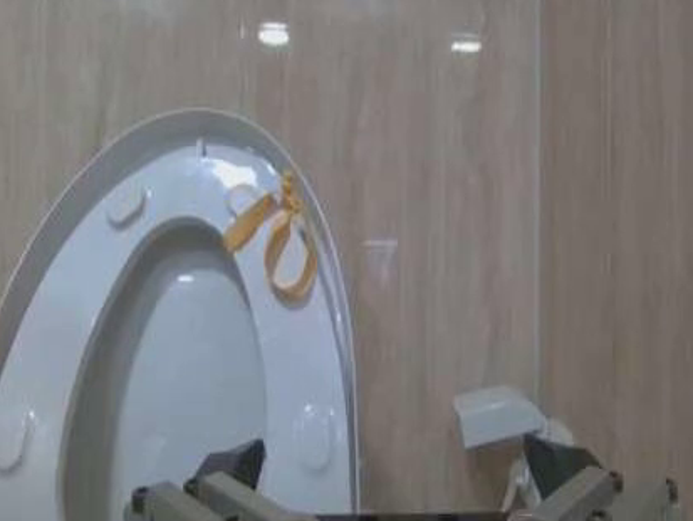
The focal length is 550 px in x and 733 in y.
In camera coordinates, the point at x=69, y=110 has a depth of 0.876 meters.
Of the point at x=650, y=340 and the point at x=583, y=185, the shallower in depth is the point at x=650, y=340.
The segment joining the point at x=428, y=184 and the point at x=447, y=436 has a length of 0.296 meters.
